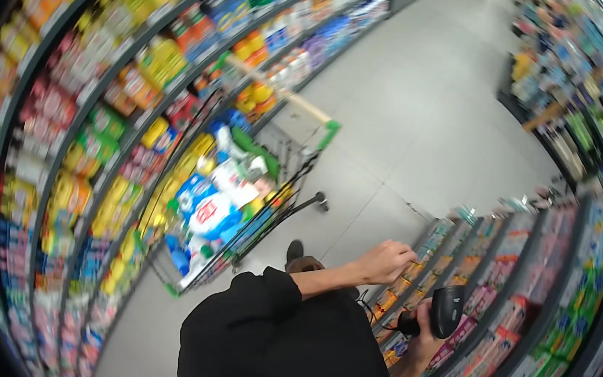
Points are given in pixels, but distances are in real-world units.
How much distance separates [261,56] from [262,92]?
287mm

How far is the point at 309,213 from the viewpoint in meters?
1.50

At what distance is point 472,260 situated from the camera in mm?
720

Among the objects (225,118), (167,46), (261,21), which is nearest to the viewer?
(167,46)

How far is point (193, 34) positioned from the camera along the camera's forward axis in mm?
714

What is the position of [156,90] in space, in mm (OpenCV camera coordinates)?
(-624, -402, 746)

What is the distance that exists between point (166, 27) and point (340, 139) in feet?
4.71

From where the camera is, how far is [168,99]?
0.81 meters

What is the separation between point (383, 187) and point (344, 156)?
389 mm

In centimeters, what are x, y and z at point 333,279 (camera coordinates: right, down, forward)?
(5.8, 17.3, 40.1)

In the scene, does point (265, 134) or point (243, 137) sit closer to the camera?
point (243, 137)

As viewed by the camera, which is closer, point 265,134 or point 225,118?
point 225,118

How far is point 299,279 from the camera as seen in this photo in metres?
0.40

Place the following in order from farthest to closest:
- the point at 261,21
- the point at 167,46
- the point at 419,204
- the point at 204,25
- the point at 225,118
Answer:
the point at 419,204, the point at 225,118, the point at 261,21, the point at 204,25, the point at 167,46

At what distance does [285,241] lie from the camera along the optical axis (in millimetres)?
1508

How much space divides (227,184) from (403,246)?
2.181 ft

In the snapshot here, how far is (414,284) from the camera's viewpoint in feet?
3.31

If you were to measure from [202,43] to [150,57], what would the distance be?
25.0 centimetres

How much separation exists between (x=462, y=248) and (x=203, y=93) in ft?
4.86

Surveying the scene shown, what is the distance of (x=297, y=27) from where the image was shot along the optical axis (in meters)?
1.15

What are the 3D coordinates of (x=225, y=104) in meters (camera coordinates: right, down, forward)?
(-0.441, -0.476, 1.181)

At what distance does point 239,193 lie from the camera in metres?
0.82

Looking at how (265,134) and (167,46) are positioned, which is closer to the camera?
(167,46)
